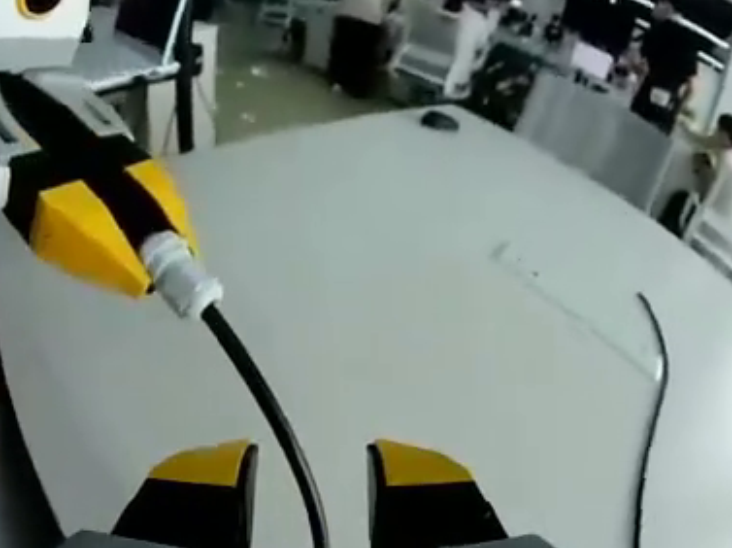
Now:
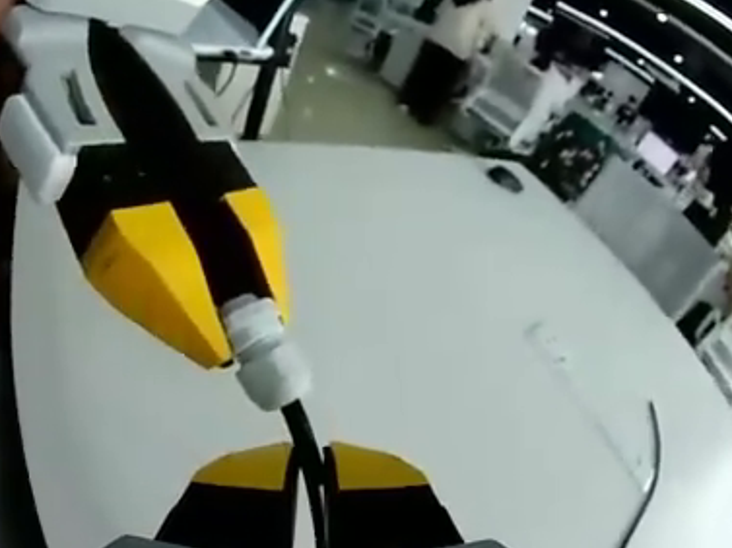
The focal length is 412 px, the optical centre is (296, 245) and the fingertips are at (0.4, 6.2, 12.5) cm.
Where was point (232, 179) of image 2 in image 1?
[130, 157]
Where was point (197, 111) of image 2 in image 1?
[93, 117]
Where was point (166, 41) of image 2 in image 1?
[61, 74]
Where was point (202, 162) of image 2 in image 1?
[103, 149]
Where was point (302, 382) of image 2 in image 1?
[212, 289]
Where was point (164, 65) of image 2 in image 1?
[63, 91]
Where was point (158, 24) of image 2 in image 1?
[49, 61]
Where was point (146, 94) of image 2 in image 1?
[52, 113]
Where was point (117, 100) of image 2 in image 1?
[30, 122]
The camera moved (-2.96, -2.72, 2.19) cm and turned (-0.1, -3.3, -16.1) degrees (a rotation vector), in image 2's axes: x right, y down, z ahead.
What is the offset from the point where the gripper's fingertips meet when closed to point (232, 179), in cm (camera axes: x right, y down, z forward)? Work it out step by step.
Match in image 1: (130, 157)
Lens distortion: too large to triangulate
Depth by eye ≈ 13.6 cm
Right of the camera = (x - centre x) * depth / focal length = (232 - 296) * 13.6 / 412 = -2.1 cm
Down from the camera = (y - centre y) * depth / focal length = (179 - 245) * 13.6 / 412 = -2.2 cm
From the fingertips = (right, down, depth) - fingertips = (-2.1, -2.2, 13.6) - (0.4, 6.2, 12.5) = (-2.5, -8.4, 1.1) cm
Between the fingers? no
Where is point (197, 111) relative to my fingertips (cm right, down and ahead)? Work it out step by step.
Match in image 1: (93, 117)
Lens distortion: too large to triangulate
Depth by eye ≈ 14.4 cm
Right of the camera ≈ -3.7 cm
Down from the camera ≈ -5.0 cm
From the fingertips = (right, down, depth) - fingertips = (-3.7, -5.0, 14.4) - (0.4, 6.2, 12.5) = (-4.1, -11.2, 1.9) cm
Between the fingers? no
